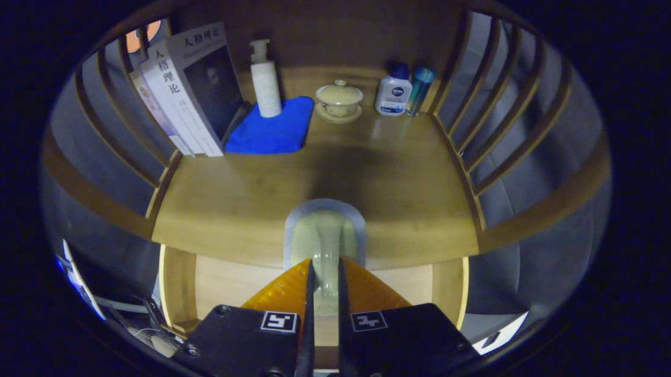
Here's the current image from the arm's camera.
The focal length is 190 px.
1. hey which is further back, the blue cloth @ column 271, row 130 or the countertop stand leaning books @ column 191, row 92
The blue cloth.
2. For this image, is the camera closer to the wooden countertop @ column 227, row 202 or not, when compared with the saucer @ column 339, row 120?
Yes.
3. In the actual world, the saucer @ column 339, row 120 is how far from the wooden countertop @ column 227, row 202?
~25.8 cm.
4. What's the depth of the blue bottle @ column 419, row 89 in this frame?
~31.3 cm.
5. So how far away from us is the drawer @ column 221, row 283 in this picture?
~30.3 cm.
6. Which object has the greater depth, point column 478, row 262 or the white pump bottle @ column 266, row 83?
Point column 478, row 262.
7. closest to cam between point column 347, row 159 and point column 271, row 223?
Point column 271, row 223.
